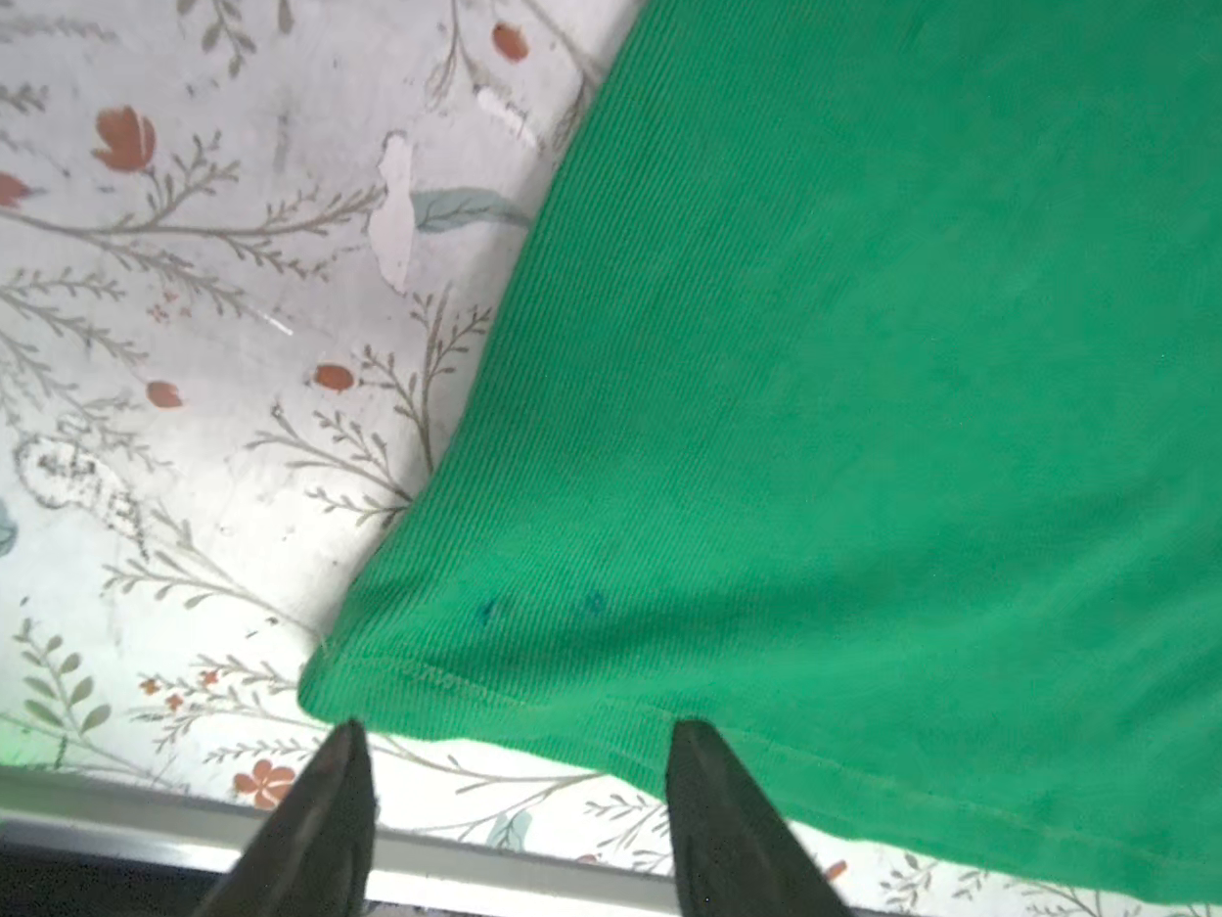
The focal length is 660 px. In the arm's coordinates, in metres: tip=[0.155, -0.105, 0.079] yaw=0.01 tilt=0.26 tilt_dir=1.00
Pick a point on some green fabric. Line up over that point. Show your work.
Green fabric: at (984, 453)
Spot straight below the gripper: (483, 532)
Error right in the image ≈ 0.137 m
Error up in the image ≈ 0.012 m
Image right, in the arm's axes = (cos(yaw), sin(yaw)) = (cos(0.01), sin(0.01)) = (1.000, 0.010)
Image up, in the arm's axes = (-sin(yaw), cos(yaw)) = (-0.010, 1.000)
Move = error right × image right + error up × image up = 0.137 × (1.000, 0.010) + 0.012 × (-0.010, 1.000) = (0.137, 0.013) m
Goal = tip + move = (0.155, -0.105) + (0.137, 0.013) = (0.292, -0.092) m
Length of the move = √(0.137² + 0.013²) = 0.138 m
Lined up to begin with (within 0.02 m)? 0.138 ≥ 0.02, so no
